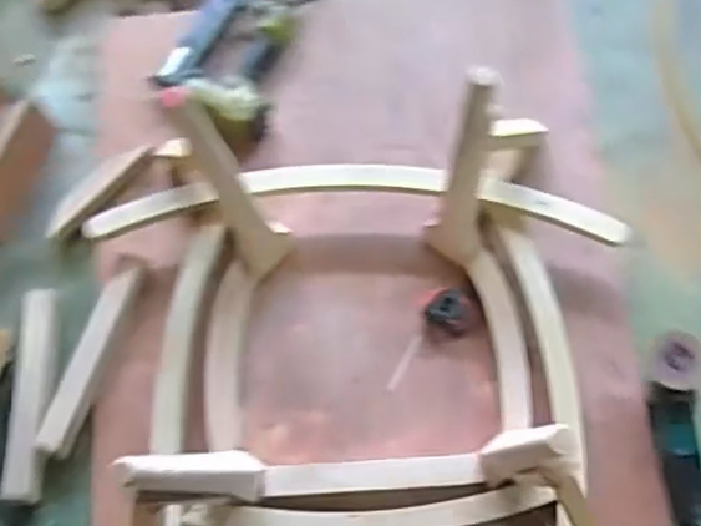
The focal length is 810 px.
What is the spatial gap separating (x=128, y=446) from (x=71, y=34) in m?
0.865

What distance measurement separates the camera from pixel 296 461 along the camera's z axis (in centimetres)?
133.8

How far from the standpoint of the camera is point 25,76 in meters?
1.748

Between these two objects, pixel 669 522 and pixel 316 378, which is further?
pixel 316 378

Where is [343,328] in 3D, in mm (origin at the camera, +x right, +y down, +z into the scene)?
(-11, 114, 1400)

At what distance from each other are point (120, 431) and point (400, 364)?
0.486 m

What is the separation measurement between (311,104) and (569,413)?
73.5 cm

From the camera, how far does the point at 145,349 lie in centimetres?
143.9

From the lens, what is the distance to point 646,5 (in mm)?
1598

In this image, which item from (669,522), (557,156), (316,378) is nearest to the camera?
(669,522)

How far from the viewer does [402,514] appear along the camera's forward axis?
1.279 meters

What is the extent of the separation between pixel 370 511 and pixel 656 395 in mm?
500

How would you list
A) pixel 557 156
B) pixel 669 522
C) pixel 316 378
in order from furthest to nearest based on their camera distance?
pixel 557 156
pixel 316 378
pixel 669 522

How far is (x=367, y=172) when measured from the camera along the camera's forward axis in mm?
1379

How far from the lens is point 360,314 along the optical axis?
55.11 inches

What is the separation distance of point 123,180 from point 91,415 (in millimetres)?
426

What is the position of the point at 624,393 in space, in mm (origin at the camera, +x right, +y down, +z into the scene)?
(449, 214, 1294)

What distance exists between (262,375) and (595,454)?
22.29 inches

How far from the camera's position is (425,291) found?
1.389 metres

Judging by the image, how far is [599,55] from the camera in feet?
5.089

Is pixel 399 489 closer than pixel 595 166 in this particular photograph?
Yes

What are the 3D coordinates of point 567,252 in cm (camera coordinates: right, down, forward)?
(36.8, -1.7, 135.8)

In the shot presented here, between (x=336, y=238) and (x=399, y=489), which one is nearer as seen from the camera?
(x=399, y=489)
